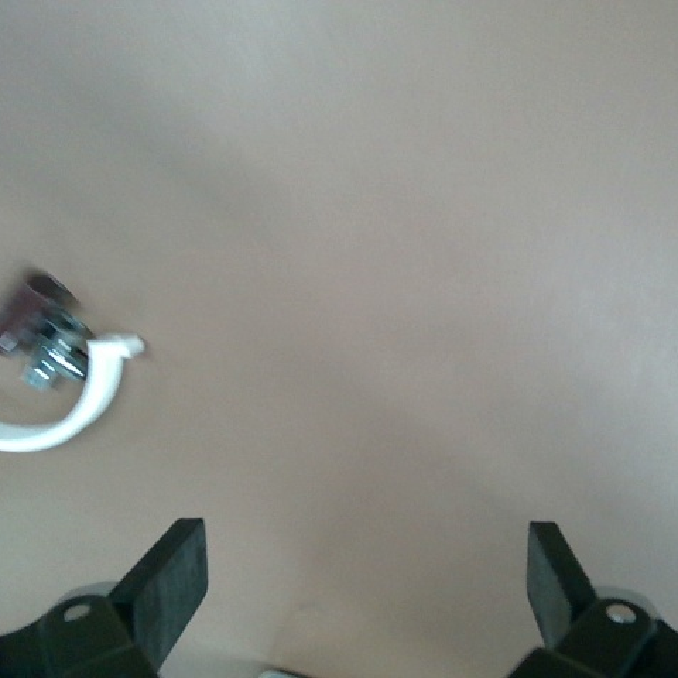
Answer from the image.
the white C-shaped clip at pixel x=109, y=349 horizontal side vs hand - Left
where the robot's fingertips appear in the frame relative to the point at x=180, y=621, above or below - Above
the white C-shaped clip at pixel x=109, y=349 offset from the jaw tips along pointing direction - 23.1 cm
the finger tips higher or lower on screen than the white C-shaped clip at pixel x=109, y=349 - Lower
